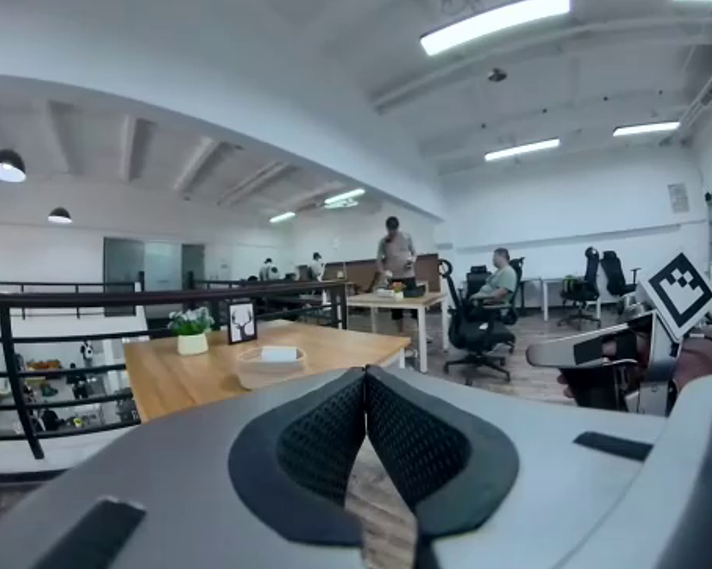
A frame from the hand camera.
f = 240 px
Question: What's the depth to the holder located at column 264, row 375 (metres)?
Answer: The depth is 0.64 m.

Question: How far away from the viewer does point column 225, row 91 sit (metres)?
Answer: The camera is 1.32 m from point column 225, row 91.

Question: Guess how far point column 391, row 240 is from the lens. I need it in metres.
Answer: Close to 3.45 m.

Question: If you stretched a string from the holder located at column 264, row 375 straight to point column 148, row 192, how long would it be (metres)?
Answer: They're about 7.25 m apart.

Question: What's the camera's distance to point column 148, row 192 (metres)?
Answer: Roughly 4.84 m from the viewpoint.

